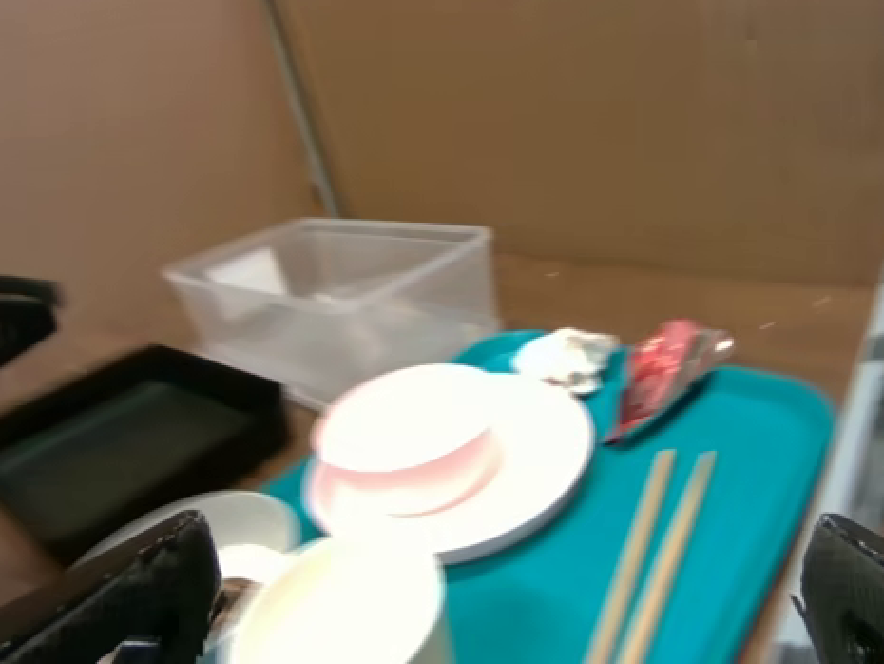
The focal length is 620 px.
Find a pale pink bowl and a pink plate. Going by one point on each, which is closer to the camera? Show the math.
Pale pink bowl: at (402, 436), depth ≈ 37.8 cm
Pink plate: at (540, 419), depth ≈ 42.1 cm
Comparison: 37.8 < 42.1
Closer to the camera: pale pink bowl
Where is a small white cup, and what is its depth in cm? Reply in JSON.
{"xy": [350, 609], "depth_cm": 22.4}
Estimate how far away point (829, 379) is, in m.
0.44
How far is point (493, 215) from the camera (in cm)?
82.4
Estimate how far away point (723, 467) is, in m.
0.38
